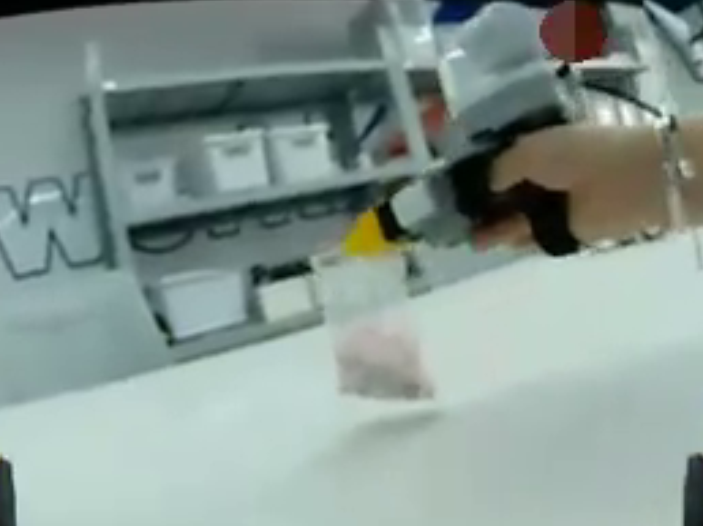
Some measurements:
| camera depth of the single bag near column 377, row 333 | 0.380 meters |
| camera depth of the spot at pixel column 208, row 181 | 2.388 meters |
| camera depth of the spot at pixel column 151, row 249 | 2.756 meters |
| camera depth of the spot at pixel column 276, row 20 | 3.311 meters |
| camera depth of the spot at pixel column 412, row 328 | 0.373 meters |
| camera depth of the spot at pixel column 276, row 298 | 2.701 meters |
